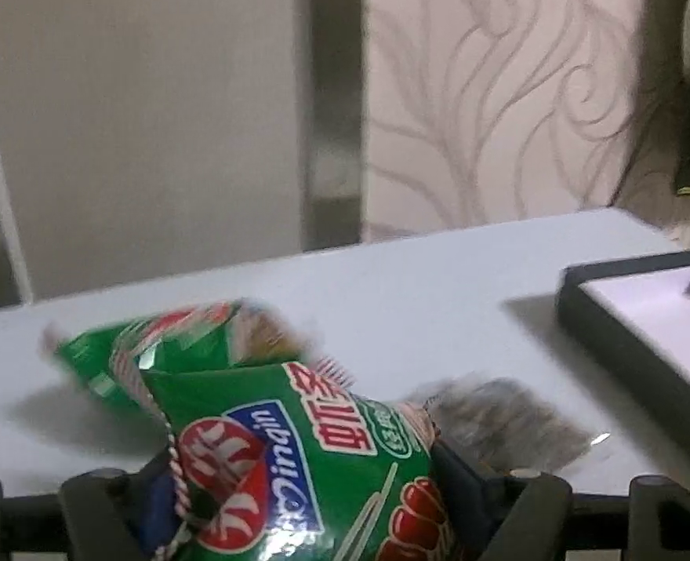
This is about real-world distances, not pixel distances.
How long would a straight line from the spot at [275, 351] to the spot at [463, 346] be? No need to be exact.
17 centimetres.
farther from camera: the spot at [1, 164] than the spot at [150, 329]? True or false?
True.
What's the range from the camera to the spot at [547, 45]? No need to be exact.
61 centimetres.
Could you estimate how far the spot at [465, 427] is from the camera? No need to be exact.
28 centimetres.
What's the z-distance of the spot at [463, 346] from the camera? No need to be exact.
38 centimetres.
What's the depth to the spot at [26, 279]? No need to be exact.
48 centimetres.
